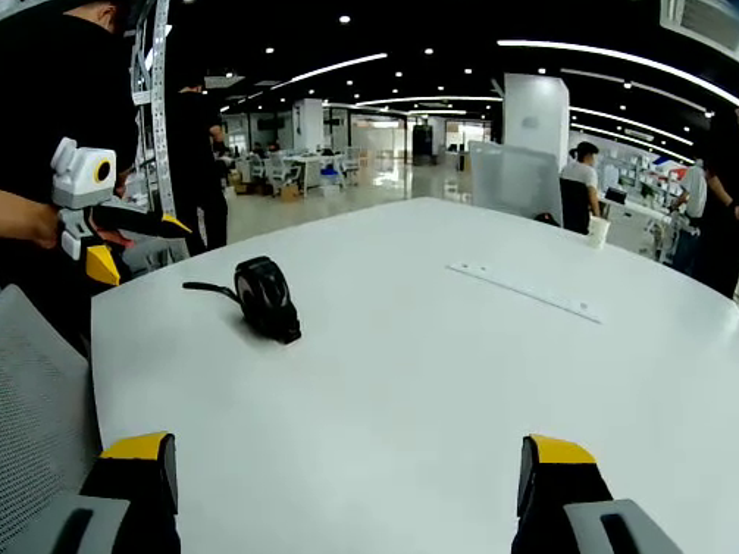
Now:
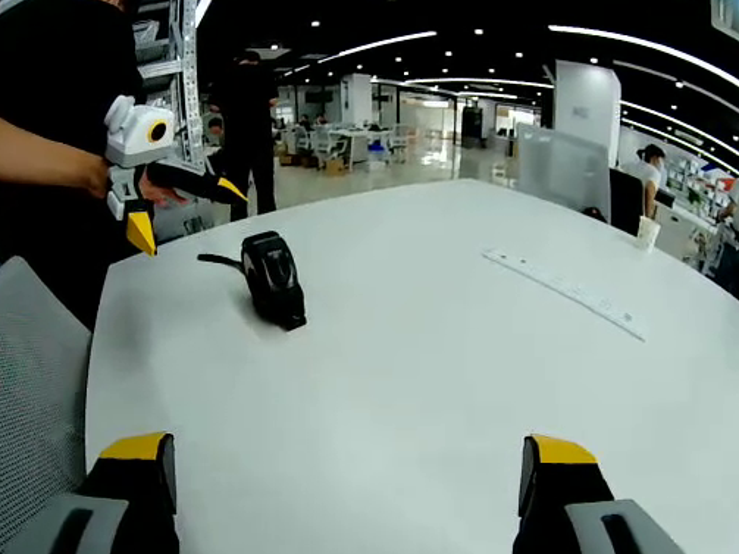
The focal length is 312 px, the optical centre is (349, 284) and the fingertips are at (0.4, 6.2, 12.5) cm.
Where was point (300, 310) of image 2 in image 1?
[296, 325]
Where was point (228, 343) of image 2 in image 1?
[225, 360]
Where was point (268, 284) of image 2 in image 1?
[265, 303]
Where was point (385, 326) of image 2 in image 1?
[372, 334]
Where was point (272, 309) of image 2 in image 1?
[269, 326]
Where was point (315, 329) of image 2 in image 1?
[310, 342]
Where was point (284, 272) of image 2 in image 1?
[280, 292]
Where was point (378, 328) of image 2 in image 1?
[366, 336]
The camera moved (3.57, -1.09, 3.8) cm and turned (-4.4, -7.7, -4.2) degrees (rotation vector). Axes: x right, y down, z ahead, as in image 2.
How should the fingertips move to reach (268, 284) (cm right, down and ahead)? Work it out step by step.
In image 1: (265, 303)
Lens distortion: small
Without the rotation = (265, 303) rotated by (4.4, 7.7, 4.2) degrees = (308, 274)
Shift in x = 308 - 268 = 40 px
Pixels from centre = 308 - 349 = -41 px
Depth = (focal length * move right - pixels from centre * move ahead) / shift = (312 * 3.57 - (-41) * 3.8) / 40 = (1113.84 - (-155.8)) / 40 = 1269.64 / 40 = 31.7 cm
Right of the camera ~ -8.5 cm
Down from the camera ~ -0.1 cm
Offset = (right, down, depth) - fingertips = (-8.5, -0.1, 31.7) - (0.4, 6.2, 12.5) = (-8.9, -6.3, 19.2) cm
Would the fingertips close on that exact spot? no
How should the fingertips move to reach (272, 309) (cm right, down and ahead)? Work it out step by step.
In image 1: (269, 326)
Lens distortion: small
Without the rotation = (269, 326) rotated by (4.4, 7.7, 4.2) degrees = (311, 297)
Shift in x = 311 - 272 = 39 px
Pixels from centre = 311 - 349 = -38 px
Depth = (focal length * move right - pixels from centre * move ahead) / shift = (312 * 3.57 - (-38) * 3.8) / 39 = (1113.84 - (-144.4)) / 39 = 1258.24 / 39 = 32.3 cm
Right of the camera ~ -8.2 cm
Down from the camera ~ 2.6 cm
Offset = (right, down, depth) - fingertips = (-8.2, 2.6, 32.3) - (0.4, 6.2, 12.5) = (-8.6, -3.6, 19.8) cm
Would the fingertips close on that exact spot? no
